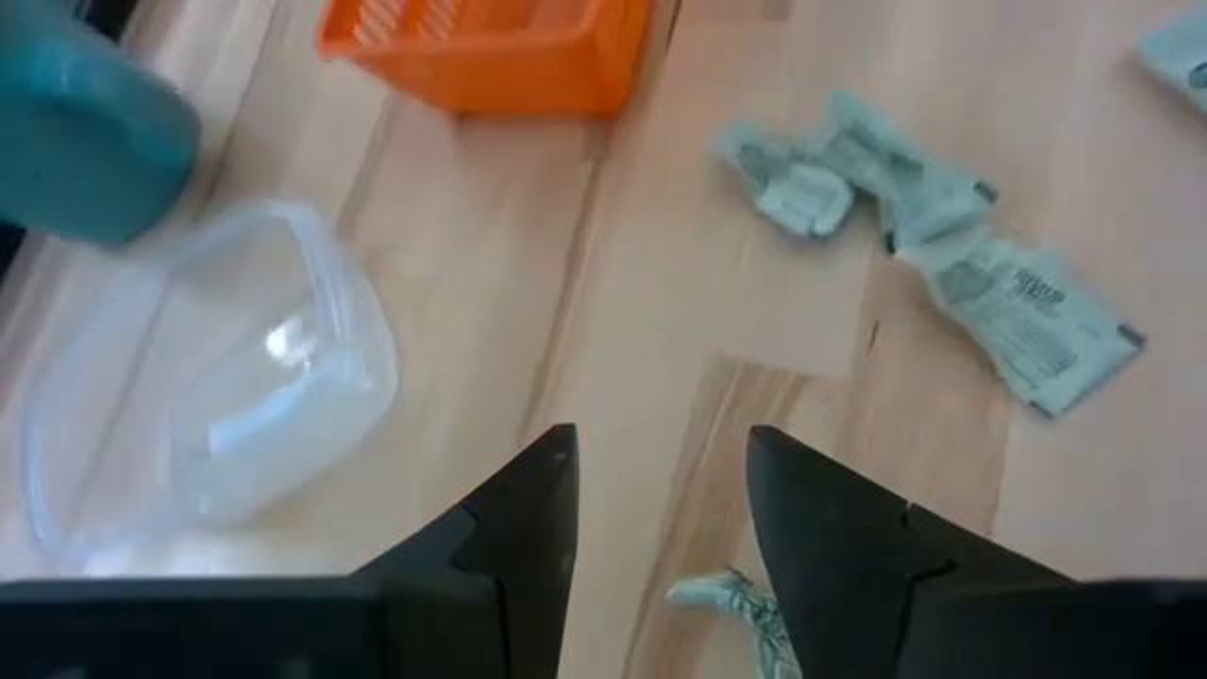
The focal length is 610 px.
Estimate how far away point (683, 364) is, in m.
0.198
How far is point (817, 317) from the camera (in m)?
0.188
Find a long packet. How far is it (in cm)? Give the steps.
Location: (1058, 342)
Opposite edges: (963, 232), (1096, 386)
Span in the image = √((1096 − 963)² + (386 − 232)²) = 203 px
Actual span ≈ 5.3 cm
Depth = focal length × actual span / span in the image = 610 × 5.3 / 203 = 15.9 cm
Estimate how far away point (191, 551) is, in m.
0.243
